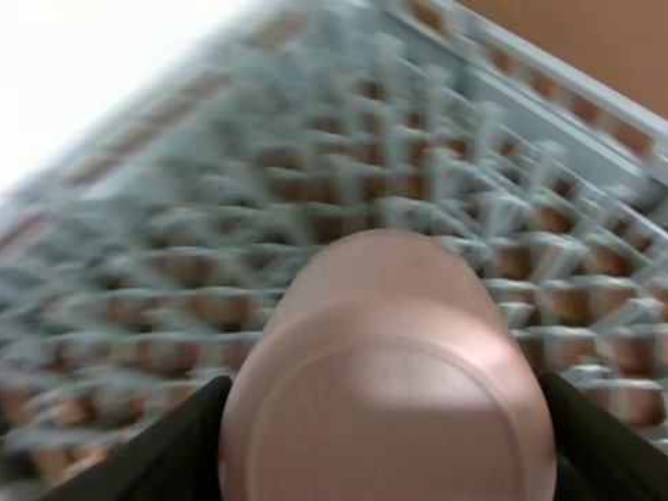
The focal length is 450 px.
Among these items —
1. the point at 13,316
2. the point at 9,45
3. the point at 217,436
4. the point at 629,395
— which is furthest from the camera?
the point at 13,316

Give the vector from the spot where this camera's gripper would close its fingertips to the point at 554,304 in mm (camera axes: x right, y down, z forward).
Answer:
(165, 7, 244)

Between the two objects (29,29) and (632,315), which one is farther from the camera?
(29,29)

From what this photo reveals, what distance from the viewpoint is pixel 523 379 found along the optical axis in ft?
0.24

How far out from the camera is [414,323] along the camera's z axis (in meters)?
0.07

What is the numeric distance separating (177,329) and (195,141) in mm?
161

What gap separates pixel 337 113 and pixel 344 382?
1.254ft

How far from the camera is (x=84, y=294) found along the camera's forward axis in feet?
1.36

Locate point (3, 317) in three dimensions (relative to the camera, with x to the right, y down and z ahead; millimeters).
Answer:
(-280, 57, 405)

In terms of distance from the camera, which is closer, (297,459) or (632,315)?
(297,459)

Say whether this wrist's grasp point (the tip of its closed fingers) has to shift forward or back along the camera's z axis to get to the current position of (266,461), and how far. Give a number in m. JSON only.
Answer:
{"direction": "back", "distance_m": 0.020}

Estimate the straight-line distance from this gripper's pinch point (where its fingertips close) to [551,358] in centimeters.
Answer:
28.0

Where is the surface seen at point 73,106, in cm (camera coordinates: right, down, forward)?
(-23.7, -13.2, 43.0)

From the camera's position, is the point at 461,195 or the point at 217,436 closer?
the point at 217,436

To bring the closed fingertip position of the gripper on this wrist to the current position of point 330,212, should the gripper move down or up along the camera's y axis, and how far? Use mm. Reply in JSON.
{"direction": "up", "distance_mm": 68}

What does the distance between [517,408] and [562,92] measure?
1.147 feet

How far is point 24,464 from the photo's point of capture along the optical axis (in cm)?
34.0

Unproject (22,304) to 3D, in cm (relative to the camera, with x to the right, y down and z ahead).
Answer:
(-26.8, 4.6, 41.1)

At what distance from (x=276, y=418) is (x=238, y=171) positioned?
1.205 feet

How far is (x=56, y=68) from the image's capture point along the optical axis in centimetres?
40.4

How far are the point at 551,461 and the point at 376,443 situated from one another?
3.0 cm

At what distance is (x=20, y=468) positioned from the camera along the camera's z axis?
334mm

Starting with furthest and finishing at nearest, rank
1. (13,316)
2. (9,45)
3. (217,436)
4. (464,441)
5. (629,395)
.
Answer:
(13,316), (9,45), (629,395), (217,436), (464,441)

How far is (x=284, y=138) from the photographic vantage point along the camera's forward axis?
0.42m

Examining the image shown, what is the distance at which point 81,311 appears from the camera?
410 mm

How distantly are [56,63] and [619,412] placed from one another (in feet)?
1.72

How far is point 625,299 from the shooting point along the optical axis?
12.83 inches
